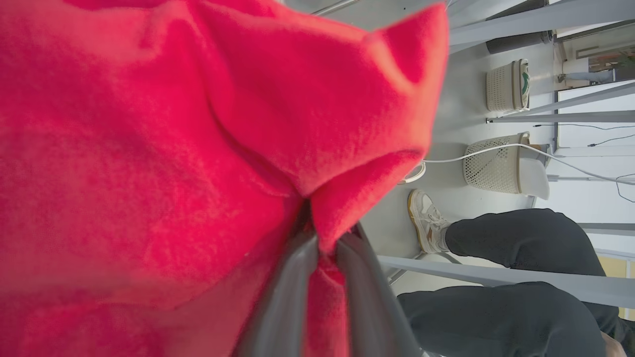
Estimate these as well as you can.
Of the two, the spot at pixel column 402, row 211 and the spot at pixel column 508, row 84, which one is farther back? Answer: The spot at pixel column 508, row 84
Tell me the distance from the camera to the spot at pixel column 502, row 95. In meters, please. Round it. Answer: Around 1.3 metres
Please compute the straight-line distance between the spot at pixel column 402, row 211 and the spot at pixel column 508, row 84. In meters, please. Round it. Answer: Around 1.0 metres
